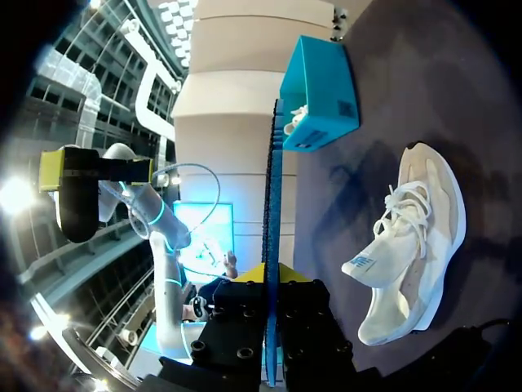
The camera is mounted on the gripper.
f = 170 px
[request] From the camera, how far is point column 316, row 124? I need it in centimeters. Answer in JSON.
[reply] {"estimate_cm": 38.3}
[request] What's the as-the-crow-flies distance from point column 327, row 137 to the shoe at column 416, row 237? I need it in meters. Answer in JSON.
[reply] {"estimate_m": 0.419}
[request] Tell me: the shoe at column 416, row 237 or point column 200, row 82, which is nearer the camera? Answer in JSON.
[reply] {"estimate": "shoe at column 416, row 237"}
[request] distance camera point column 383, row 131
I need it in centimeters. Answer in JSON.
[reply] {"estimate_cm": 27.7}
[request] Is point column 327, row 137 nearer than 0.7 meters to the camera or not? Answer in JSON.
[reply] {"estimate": true}
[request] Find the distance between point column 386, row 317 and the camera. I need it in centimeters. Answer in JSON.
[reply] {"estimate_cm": 16.0}
